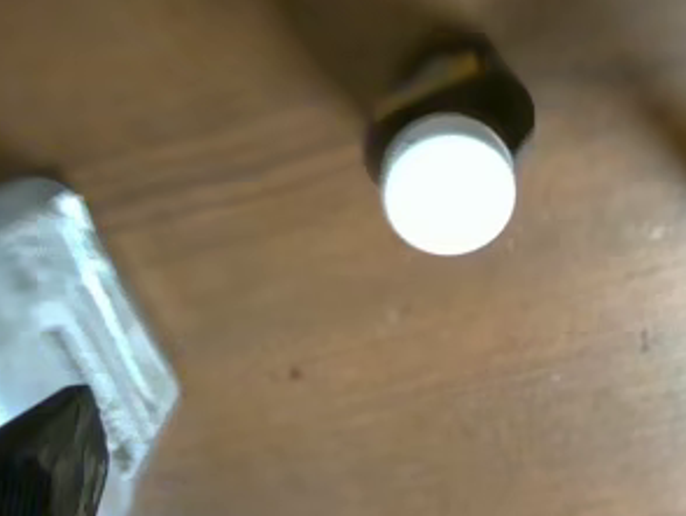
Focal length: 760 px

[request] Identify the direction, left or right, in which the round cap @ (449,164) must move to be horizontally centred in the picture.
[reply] left
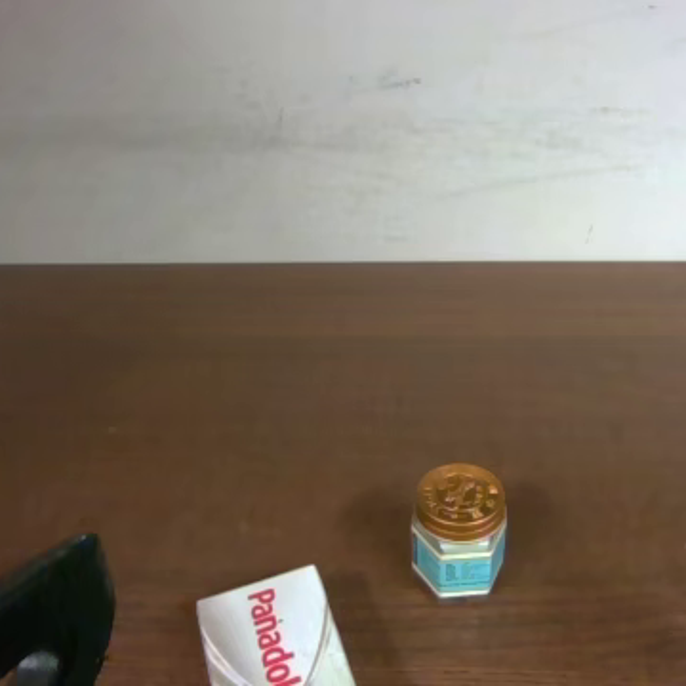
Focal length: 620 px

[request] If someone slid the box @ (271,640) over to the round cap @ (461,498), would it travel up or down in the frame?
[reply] up
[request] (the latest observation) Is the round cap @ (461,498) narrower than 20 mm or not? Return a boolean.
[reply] false
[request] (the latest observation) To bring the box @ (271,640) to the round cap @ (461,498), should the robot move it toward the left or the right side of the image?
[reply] right
